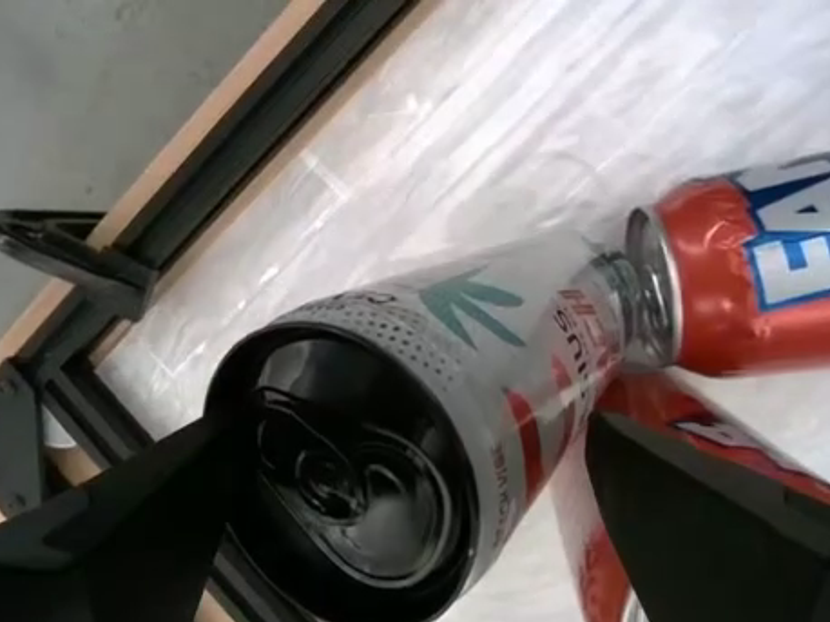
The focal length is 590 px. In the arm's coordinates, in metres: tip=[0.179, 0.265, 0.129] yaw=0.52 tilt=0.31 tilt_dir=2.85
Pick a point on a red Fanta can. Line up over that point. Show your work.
Red Fanta can: pixel (809, 254)
Going straight down, the gripper lands at: (407, 435)
Error right in the image ≈ 0.099 m
Error up in the image ≈ 0.033 m
Image right, in the arm's axes = (cos(yaw), sin(yaw)) = (cos(0.52), sin(0.52)) = (0.868, 0.497)
Image up, in the arm's axes = (-sin(yaw), cos(yaw)) = (-0.497, 0.868)
Move = error right × image right + error up × image up = 0.099 × (0.868, 0.497) + 0.033 × (-0.497, 0.868) = (0.070, 0.078) m
Goal = tip + move = (0.179, 0.265) + (0.070, 0.078) = (0.249, 0.343) m
Length of the move = √(0.070² + 0.078²) = 0.105 m
Lined up before moving (within 0.02 m)? 0.105 ≥ 0.02, so no
